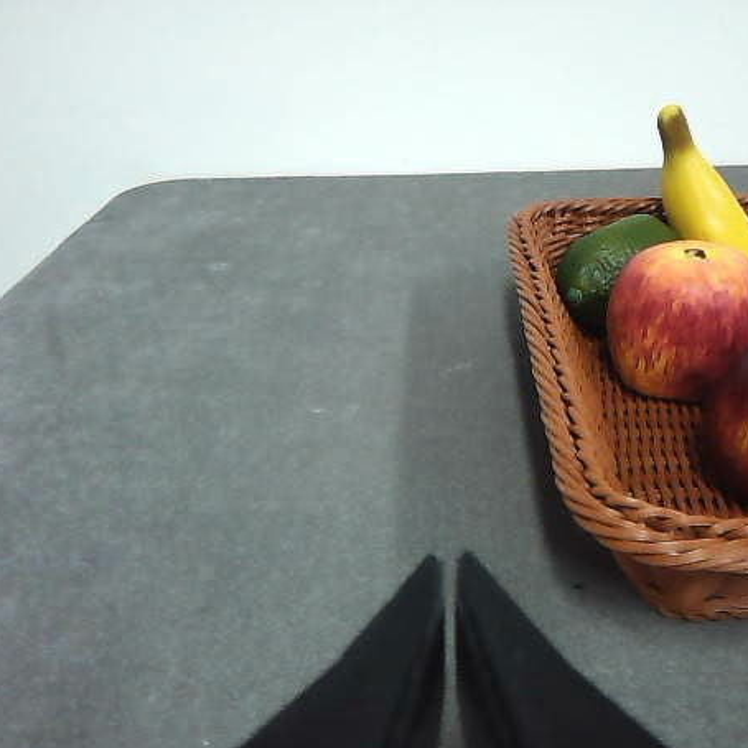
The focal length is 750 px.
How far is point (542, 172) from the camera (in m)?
0.708
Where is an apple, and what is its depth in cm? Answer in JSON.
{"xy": [686, 308], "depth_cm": 31.8}
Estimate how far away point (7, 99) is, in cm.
65.7
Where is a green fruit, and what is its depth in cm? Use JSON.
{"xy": [593, 262], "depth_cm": 38.7}
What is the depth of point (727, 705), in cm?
23.2
